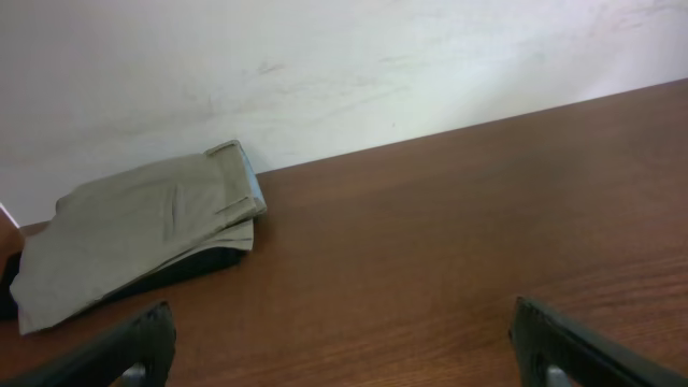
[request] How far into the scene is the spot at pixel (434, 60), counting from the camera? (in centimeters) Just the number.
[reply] 57.4
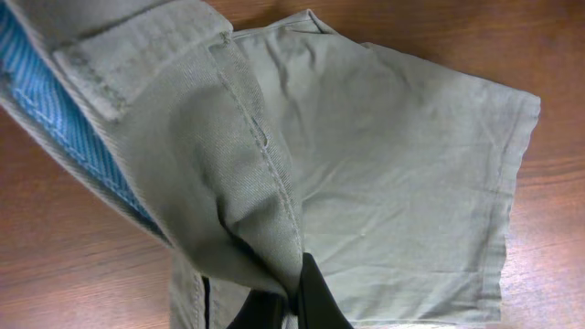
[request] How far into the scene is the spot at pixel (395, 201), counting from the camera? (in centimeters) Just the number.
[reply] 30.9
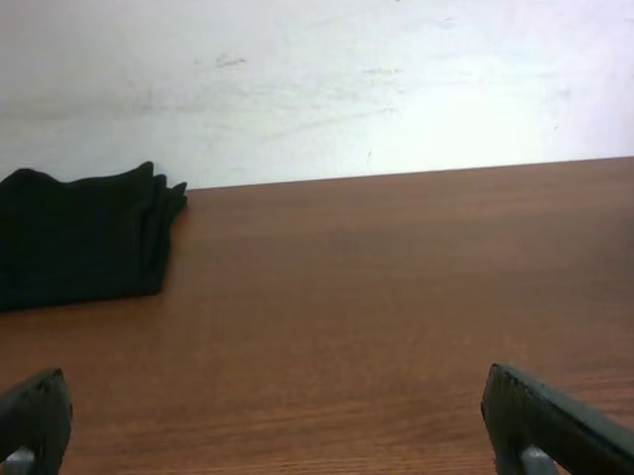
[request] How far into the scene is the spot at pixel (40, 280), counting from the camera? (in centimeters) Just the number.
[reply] 40.3
